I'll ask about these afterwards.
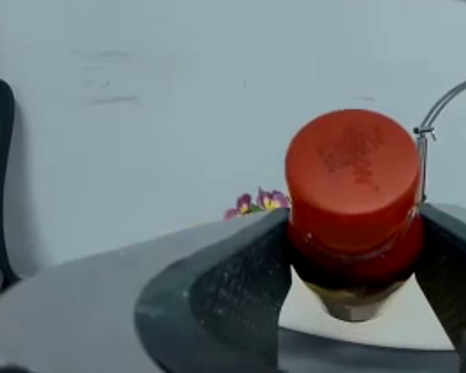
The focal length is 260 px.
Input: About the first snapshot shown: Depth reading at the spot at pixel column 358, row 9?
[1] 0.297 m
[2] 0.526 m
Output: [2]
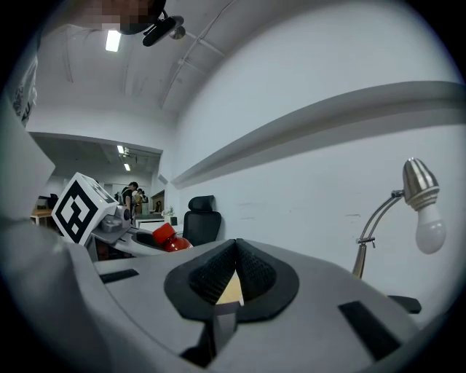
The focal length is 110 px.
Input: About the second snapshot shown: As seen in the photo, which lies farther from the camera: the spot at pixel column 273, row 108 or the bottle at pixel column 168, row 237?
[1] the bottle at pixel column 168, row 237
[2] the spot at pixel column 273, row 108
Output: [2]
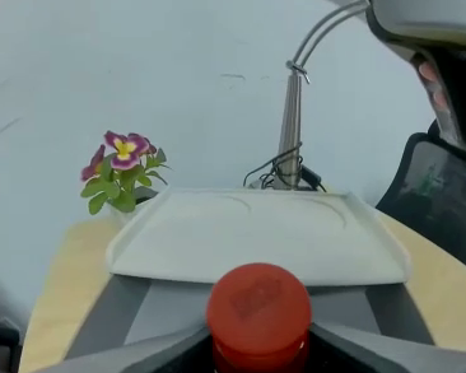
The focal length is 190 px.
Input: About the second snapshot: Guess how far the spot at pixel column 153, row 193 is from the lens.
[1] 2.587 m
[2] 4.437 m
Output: [2]
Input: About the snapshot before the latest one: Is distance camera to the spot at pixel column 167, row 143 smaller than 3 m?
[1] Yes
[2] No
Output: [1]
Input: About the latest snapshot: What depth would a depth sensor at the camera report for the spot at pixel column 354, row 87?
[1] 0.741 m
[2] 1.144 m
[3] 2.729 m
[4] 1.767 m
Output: [1]
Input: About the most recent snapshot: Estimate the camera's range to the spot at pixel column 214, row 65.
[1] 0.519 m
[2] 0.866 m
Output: [1]
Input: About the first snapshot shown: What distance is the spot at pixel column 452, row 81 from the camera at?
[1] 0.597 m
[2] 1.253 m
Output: [1]
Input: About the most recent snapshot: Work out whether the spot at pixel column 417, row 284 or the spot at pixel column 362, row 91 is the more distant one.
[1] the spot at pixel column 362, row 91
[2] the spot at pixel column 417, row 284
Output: [1]
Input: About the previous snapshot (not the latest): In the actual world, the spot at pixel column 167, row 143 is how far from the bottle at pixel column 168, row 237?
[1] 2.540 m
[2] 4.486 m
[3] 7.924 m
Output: [1]
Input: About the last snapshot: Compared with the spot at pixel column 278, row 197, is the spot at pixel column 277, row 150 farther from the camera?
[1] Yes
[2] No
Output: [1]
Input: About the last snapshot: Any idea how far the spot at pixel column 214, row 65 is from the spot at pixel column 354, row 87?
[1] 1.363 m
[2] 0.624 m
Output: [2]
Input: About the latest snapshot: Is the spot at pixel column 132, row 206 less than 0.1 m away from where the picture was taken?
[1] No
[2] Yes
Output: [1]
